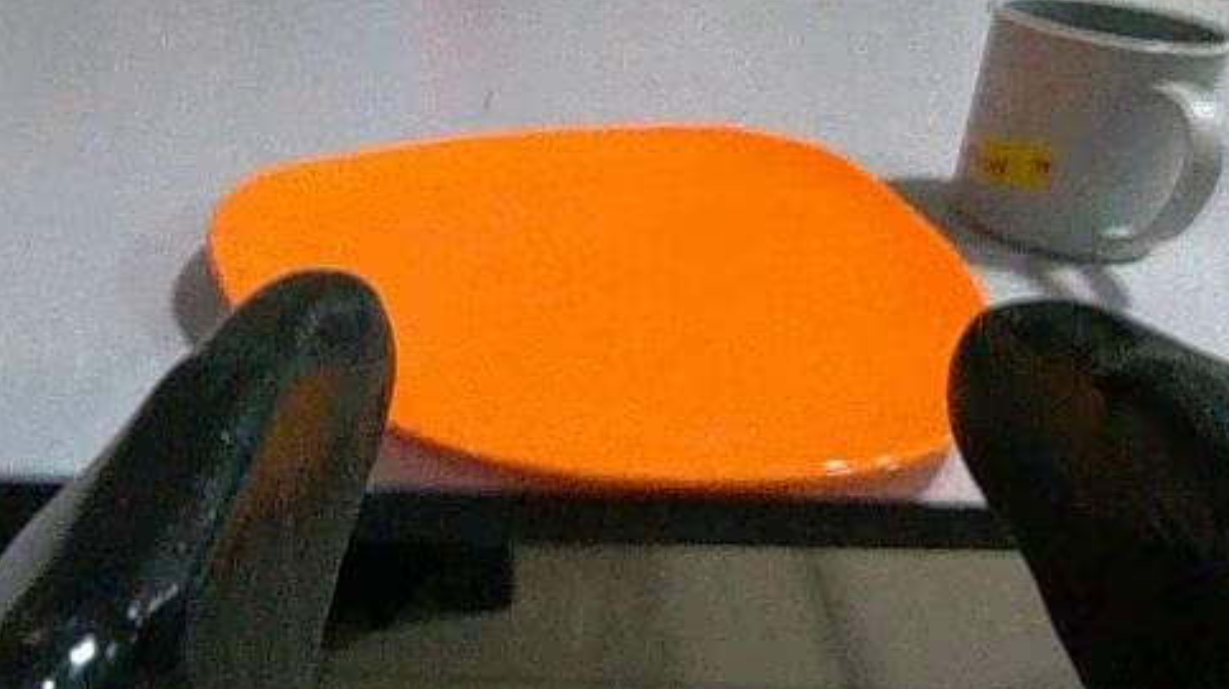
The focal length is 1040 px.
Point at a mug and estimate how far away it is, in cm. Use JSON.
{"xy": [1092, 153], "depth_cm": 33.8}
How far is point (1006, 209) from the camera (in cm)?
36.5
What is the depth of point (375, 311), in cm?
9.5
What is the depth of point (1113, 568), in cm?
7.7
